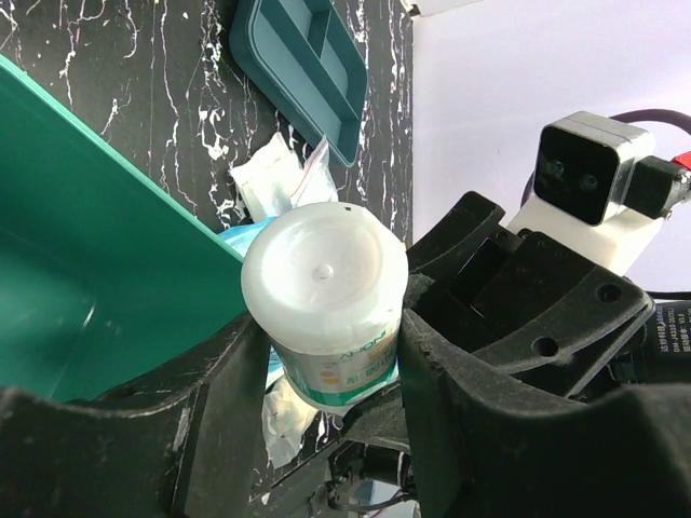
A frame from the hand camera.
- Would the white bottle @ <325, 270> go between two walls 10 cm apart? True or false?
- True
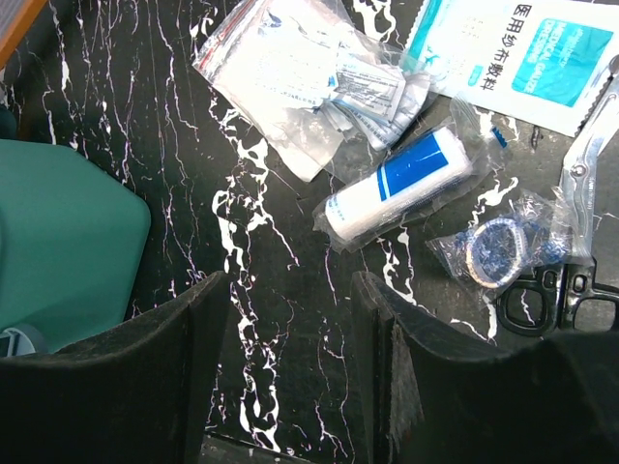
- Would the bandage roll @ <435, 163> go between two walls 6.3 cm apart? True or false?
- True
